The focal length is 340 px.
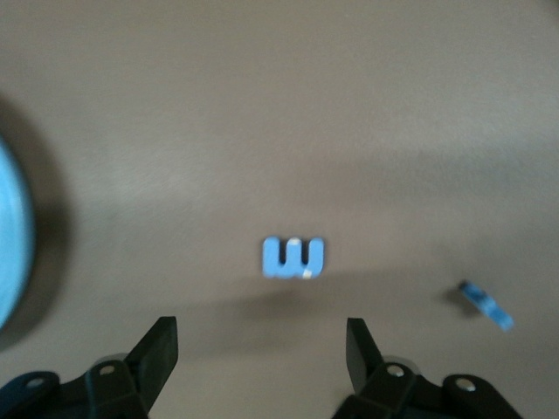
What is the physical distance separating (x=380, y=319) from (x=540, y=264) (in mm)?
101

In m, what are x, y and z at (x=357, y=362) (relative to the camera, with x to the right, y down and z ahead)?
(0.029, 0.057, 0.129)

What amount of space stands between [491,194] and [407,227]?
53 mm

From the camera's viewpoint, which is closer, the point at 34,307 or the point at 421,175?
the point at 421,175

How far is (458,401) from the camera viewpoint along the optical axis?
3.69 inches

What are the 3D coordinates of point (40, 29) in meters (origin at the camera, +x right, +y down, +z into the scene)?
(-0.147, -0.112, 0.205)

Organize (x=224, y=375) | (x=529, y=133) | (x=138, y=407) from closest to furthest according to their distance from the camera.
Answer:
(x=138, y=407), (x=529, y=133), (x=224, y=375)

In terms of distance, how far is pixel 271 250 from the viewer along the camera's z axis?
0.20 meters

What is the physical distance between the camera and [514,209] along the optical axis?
20.0 cm

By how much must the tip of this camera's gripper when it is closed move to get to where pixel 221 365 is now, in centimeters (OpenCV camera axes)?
(-2.9, 3.7, 5.6)

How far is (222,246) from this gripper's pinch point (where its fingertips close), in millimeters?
69

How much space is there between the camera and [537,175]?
19.8 centimetres

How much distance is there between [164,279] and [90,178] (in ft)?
0.26

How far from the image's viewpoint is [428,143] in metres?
0.20

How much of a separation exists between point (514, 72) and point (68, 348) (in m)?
0.33

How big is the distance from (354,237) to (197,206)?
0.10m

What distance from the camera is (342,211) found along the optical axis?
0.21 meters

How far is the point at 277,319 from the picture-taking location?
0.706ft

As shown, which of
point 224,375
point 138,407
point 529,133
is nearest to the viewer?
point 138,407

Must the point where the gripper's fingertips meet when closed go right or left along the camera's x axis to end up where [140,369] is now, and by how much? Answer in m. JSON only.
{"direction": "left", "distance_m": 0.039}

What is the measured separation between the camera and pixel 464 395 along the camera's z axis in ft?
0.31

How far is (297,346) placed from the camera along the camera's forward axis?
0.22 metres

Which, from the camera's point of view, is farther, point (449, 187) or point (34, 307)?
point (34, 307)

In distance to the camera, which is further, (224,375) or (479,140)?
(224,375)

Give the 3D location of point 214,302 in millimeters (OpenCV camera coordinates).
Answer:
(-43, 57, 216)

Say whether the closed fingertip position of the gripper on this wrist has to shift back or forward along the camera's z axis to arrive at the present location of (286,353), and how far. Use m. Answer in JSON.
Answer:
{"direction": "forward", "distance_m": 0.053}

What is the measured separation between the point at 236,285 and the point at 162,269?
48 mm
